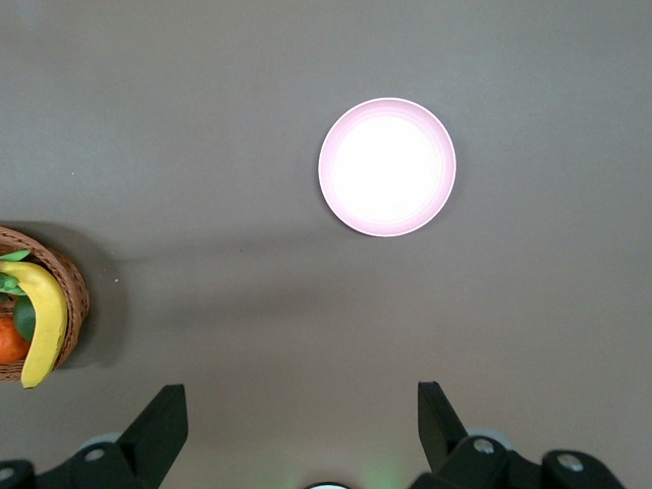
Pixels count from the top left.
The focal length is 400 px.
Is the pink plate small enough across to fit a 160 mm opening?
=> no
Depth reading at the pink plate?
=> 579 mm
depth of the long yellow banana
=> 545 mm
